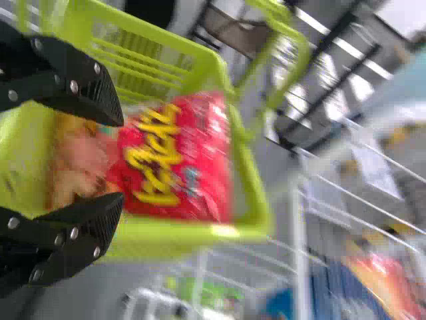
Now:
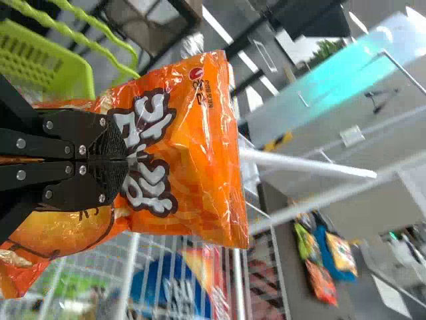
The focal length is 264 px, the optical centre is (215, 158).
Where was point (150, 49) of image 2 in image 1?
[247, 50]
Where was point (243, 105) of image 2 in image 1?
[349, 95]
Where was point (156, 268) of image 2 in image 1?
[312, 283]
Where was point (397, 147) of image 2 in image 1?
out of view
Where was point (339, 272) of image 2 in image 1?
out of view
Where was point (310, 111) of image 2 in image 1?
out of view
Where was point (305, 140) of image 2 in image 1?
out of view
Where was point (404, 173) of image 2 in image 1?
out of view
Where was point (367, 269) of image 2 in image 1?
out of view
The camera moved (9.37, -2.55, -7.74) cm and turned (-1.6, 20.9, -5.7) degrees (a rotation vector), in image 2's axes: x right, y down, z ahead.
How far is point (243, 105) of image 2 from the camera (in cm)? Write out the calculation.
In image 1: (349, 95)
Lens distortion: small
Without the rotation = (349, 95) rotated by (1.6, -20.9, 5.7) degrees = (249, 102)
Parallax in x = 249 - 243 = 6 px, too small to triangulate
Depth ≈ 394.0 cm
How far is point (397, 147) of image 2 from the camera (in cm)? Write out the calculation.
In image 1: out of view, so can't triangulate
Depth ≈ 144.5 cm
